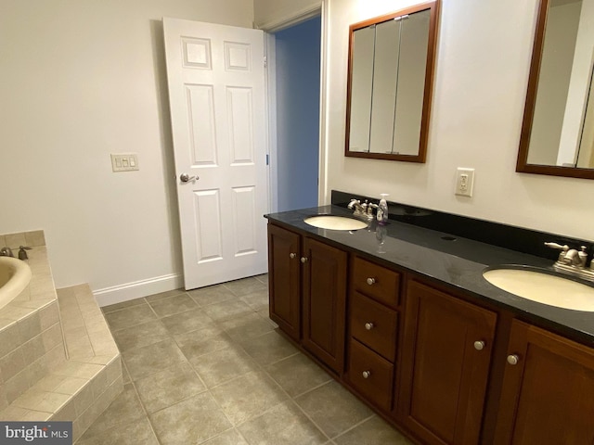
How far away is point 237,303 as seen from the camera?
276 cm

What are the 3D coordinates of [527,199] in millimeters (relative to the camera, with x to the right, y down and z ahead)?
(921, -91, 1466)

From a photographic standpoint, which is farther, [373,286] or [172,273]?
[172,273]

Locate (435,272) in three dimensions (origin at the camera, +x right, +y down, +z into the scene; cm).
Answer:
(49, 17, 129)

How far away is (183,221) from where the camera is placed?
2.80m

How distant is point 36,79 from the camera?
7.36 feet

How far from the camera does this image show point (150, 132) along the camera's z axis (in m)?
2.67

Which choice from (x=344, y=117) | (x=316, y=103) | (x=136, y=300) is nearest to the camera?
(x=344, y=117)

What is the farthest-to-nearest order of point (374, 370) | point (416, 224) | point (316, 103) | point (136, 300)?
point (316, 103)
point (136, 300)
point (416, 224)
point (374, 370)

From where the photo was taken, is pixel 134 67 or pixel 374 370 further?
pixel 134 67

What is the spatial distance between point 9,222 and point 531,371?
2817mm

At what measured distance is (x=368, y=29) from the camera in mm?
2008

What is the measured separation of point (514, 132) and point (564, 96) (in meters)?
0.20

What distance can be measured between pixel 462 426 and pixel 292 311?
3.43 feet

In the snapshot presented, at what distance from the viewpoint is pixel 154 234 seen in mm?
2840

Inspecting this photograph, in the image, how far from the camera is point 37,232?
2.39 meters

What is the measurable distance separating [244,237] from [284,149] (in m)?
0.94

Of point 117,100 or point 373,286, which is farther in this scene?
point 117,100

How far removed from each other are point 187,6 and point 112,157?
4.00 ft

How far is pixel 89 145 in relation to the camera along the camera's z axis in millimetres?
2469

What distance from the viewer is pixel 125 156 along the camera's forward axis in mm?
2604

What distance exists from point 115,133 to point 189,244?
0.95 m

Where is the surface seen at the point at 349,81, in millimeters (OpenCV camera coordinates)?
(310, -838, 2172)
